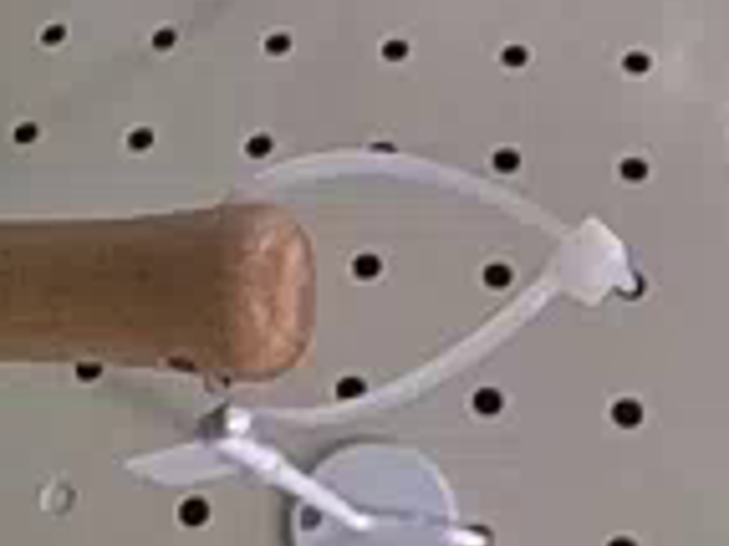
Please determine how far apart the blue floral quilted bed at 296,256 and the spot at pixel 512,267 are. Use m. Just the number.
not in the image
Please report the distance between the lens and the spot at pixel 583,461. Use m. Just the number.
0.224
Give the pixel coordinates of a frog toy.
can't see any frog toy
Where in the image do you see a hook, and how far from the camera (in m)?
374,528, 0.219 m
